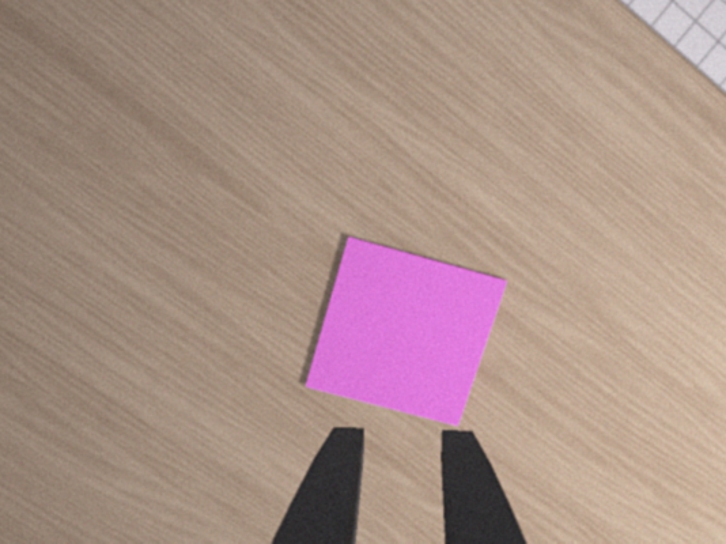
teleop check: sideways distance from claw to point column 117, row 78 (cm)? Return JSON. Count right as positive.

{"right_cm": -12}

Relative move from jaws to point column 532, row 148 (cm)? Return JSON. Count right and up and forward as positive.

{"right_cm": 5, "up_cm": 4, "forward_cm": 17}

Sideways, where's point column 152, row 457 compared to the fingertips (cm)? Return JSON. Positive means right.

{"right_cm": -12}

